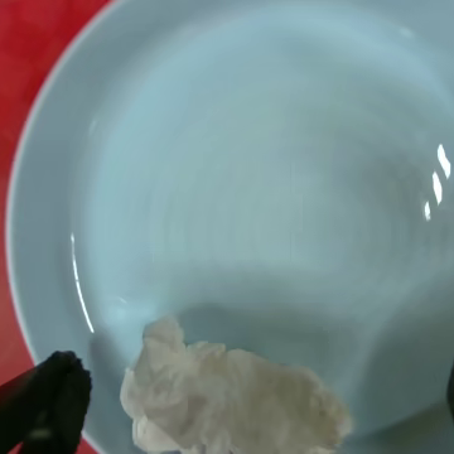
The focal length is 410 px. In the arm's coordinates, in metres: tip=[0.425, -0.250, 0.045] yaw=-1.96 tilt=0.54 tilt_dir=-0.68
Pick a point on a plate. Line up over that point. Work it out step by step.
Plate: at (295, 184)
Where the gripper would land: (243, 334)
Offset right in the picture ≈ 0.017 m
Offset up in the picture ≈ 0.053 m
Picture right, in the arm's axes = (cos(yaw), sin(yaw)) = (cos(-1.96), sin(-1.96)) = (-0.379, -0.925)
Picture up, in the arm's axes = (-sin(yaw), cos(yaw)) = (0.925, -0.379)
Move = offset right · picture right + offset up · picture up = 0.017 · (-0.379, -0.925) + 0.053 · (0.925, -0.379) = (0.043, -0.036) m
Target = tip + move = (0.425, -0.250) + (0.043, -0.036) = (0.468, -0.286) m
Length of the move = √(0.043² + (-0.036)²) = 0.056 m
Already lined up (within 0.02 m)? 0.056 ≥ 0.02, so no
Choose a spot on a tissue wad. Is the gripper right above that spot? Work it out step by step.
Tissue wad: at (213, 401)
Where the gripper would land: (243, 334)
Offset right in the picture ≈ -0.011 m
Offset up in the picture ≈ -0.013 m
Picture right, in the arm's axes = (cos(yaw), sin(yaw)) = (cos(-1.96), sin(-1.96)) = (-0.379, -0.925)
Picture up, in the arm's axes = (-sin(yaw), cos(yaw)) = (0.925, -0.379)
Move = offset right · picture right + offset up · picture up = -0.011 · (-0.379, -0.925) + (-0.013) · (0.925, -0.379) = (-0.008, 0.015) m
Target = tip + move = (0.425, -0.250) + (-0.008, 0.015) = (0.417, -0.235) m
Length of the move = √((-0.008)² + 0.015²) = 0.017 m
Lined up (within 0.02 m)? 0.017 < 0.02, so yes
